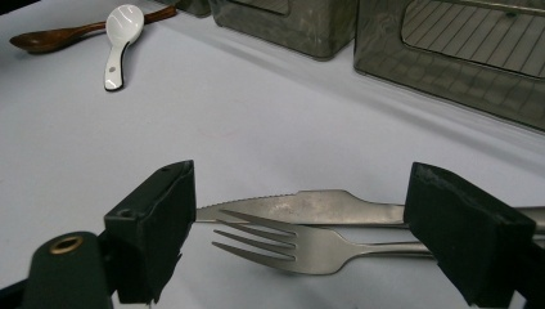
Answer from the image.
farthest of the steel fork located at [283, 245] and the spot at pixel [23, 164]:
the spot at pixel [23, 164]
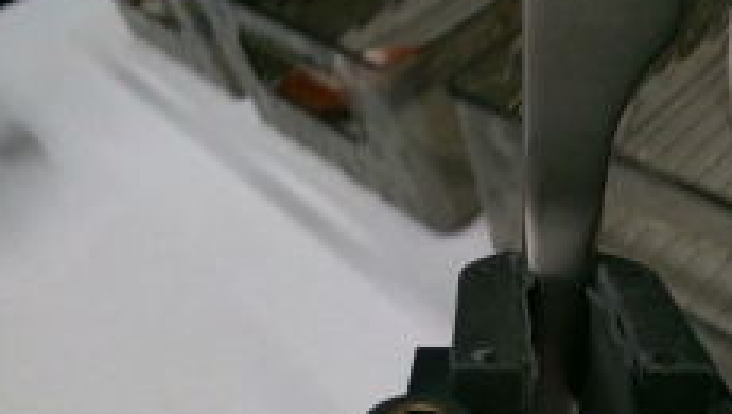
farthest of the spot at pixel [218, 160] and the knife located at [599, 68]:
the spot at pixel [218, 160]
